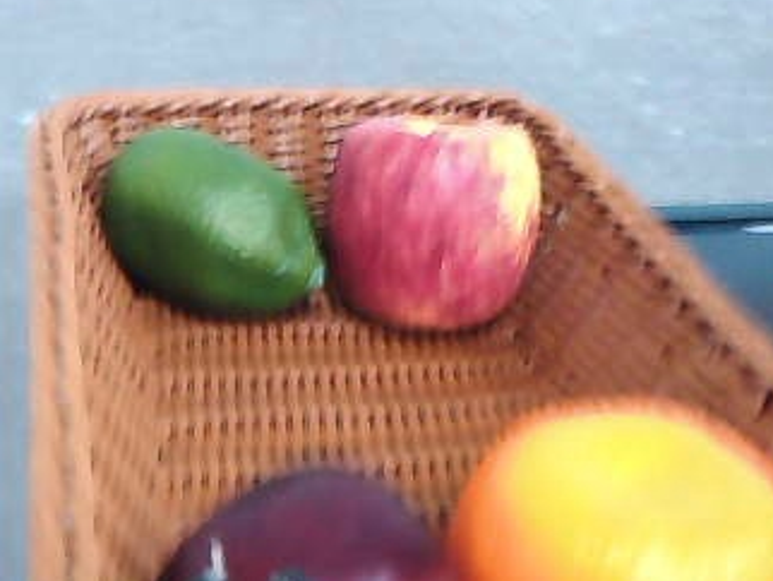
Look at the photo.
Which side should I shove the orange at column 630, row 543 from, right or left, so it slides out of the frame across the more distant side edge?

Right

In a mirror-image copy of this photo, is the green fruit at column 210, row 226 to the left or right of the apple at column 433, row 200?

Right

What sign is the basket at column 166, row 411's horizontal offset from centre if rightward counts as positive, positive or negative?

Negative

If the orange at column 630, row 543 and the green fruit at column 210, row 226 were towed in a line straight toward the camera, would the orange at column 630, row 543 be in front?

Yes

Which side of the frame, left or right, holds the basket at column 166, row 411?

Left

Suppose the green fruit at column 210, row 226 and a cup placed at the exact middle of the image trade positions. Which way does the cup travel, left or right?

Left

